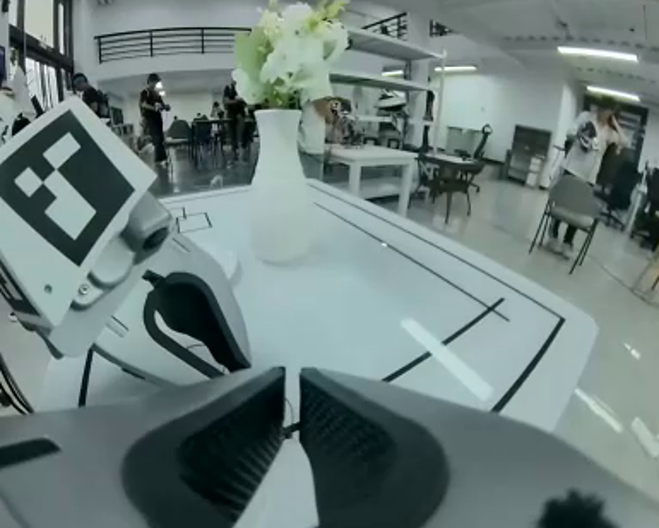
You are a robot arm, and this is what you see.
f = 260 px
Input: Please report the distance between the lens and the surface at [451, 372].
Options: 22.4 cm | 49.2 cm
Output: 22.4 cm
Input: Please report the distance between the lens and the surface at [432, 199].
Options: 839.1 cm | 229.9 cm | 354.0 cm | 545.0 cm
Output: 354.0 cm
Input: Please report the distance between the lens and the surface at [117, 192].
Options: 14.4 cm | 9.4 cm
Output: 9.4 cm
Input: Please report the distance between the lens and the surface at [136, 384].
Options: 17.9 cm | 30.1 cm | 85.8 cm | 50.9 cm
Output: 17.9 cm
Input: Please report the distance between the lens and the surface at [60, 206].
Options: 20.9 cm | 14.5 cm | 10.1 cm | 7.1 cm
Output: 7.1 cm
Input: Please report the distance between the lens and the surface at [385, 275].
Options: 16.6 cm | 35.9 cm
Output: 35.9 cm
